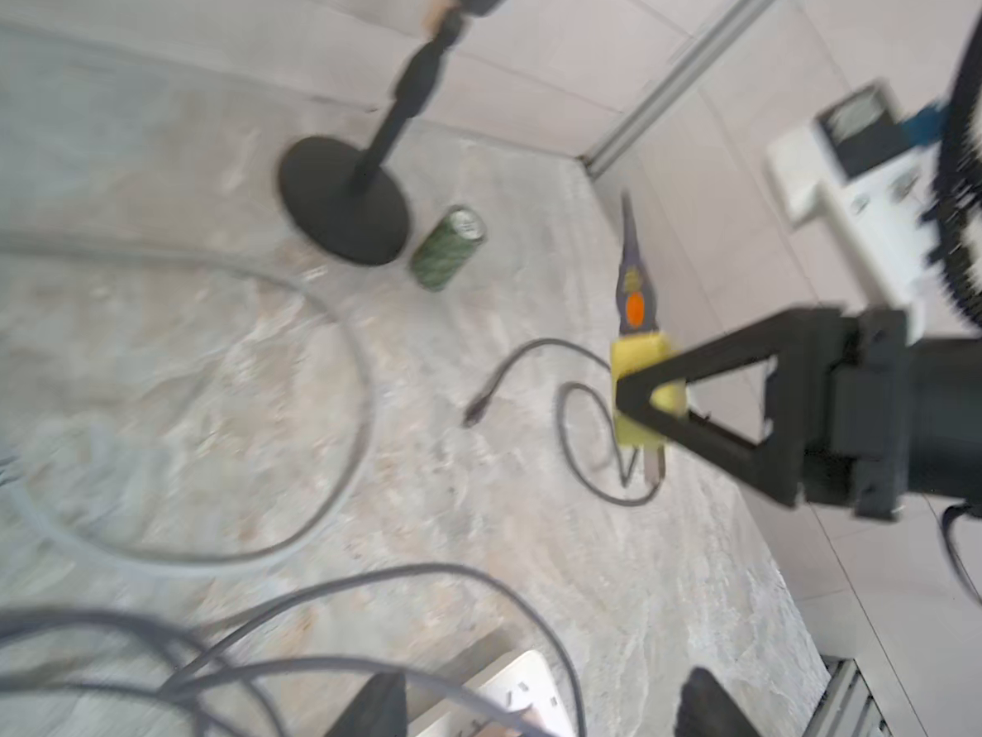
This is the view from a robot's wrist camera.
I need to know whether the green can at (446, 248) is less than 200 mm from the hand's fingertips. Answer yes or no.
No.

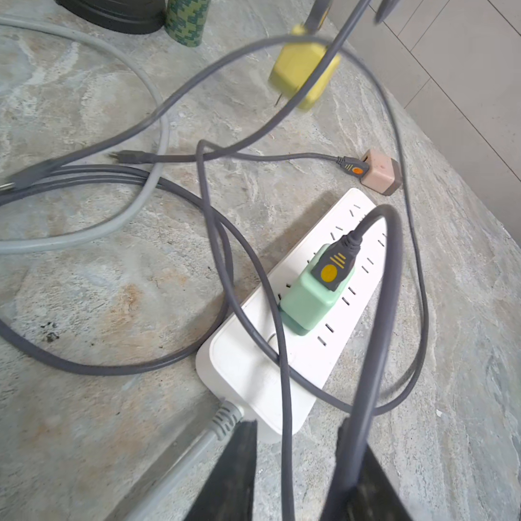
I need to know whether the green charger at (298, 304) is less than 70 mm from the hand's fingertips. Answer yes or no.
No.

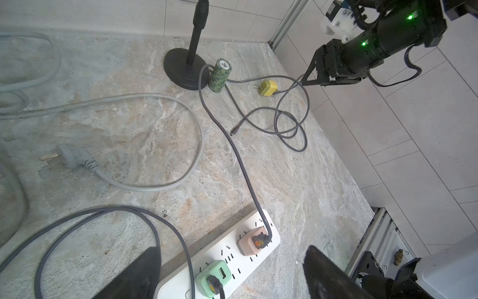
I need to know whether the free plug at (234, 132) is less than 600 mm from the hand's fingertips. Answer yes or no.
Yes.

